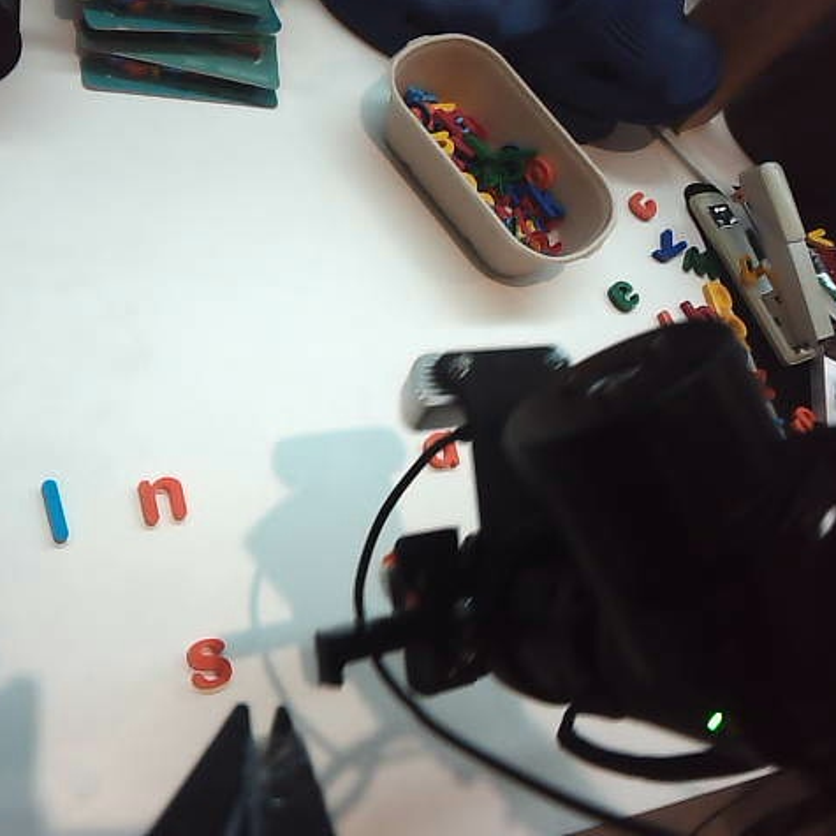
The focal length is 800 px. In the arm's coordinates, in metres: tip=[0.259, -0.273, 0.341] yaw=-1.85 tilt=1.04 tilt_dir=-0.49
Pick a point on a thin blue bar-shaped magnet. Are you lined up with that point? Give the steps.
Thin blue bar-shaped magnet: at (50, 491)
Spot straight below the gripper: (74, 813)
Error right in the picture ≈ -0.037 m
Error up in the picture ≈ 0.141 m
Picture right, in the arm's axes = (cos(yaw), sin(yaw)) = (cos(-1.85), sin(-1.85)) = (-0.276, -0.961)
Picture up, in the arm's axes = (-sin(yaw), cos(yaw)) = (0.961, -0.276)
Move = error right × picture right + error up × picture up = -0.037 × (-0.276, -0.961) + 0.141 × (0.961, -0.276) = (0.146, -0.003) m
Target = tip + move = (0.259, -0.273) + (0.146, -0.003) = (0.405, -0.276) m
Length of the move = √(0.146² + (-0.003)²) = 0.146 m
Lined up (within 0.02 m)? 0.146 ≥ 0.02, so no
